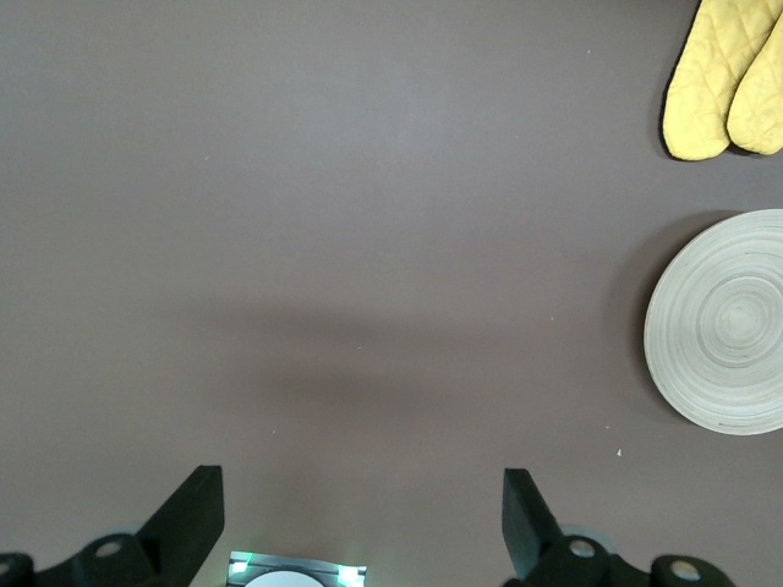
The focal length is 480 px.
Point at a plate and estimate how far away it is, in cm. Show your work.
Position in the image: (713, 324)
Endpoints: (713, 225), (713, 429)
Apparent span = 429 − 225 = 204 px
Real span ≈ 27.3 cm
Distance from the camera = focal length × real span ÷ apparent span = 480 × 27.3 ÷ 204 = 64.2 cm
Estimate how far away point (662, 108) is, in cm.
57.5
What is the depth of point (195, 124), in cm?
55.4
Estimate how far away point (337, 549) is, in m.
0.681
